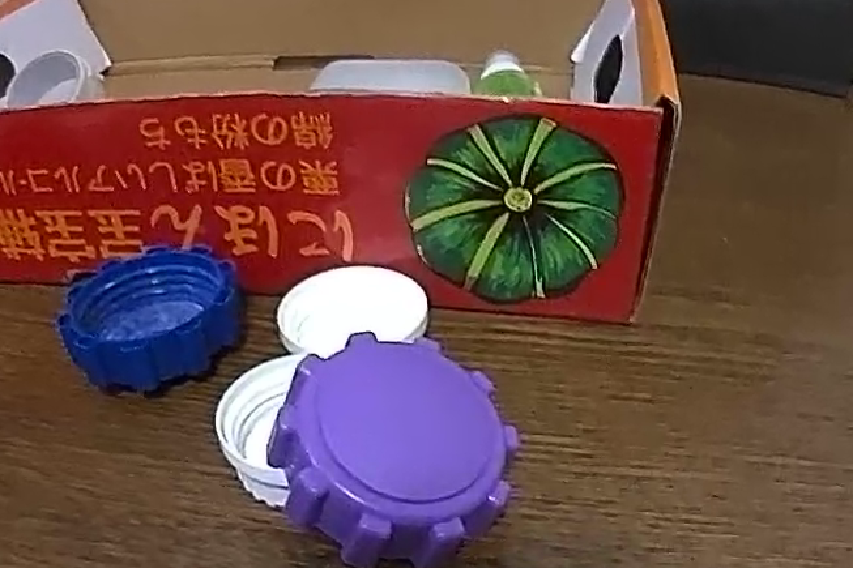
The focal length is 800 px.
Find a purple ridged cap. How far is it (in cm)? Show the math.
Position in the image: (389, 439)
Edge pixels: (271, 443), (506, 463)
Span in the image = sqrt((506 - 271)^2 + (463 - 443)^2) = 236 px
Physical span ≈ 4.9 cm
Depth = focal length * physical span / span in the image = 800 * 4.9 / 236 = 16.6 cm
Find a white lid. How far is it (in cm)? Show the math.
Position in the image: (338, 303)
Edge pixels: (277, 321), (425, 295)
Span in the image = sqrt((425 - 277)^2 + (321 - 295)^2) = 150 px
Physical span ≈ 4.1 cm
Depth = focal length * physical span / span in the image = 800 * 4.1 / 150 = 21.9 cm
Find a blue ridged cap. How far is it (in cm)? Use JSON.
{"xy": [165, 291], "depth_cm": 22.7}
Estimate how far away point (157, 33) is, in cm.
40.0
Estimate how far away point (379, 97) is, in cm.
19.0
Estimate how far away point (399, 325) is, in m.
0.208
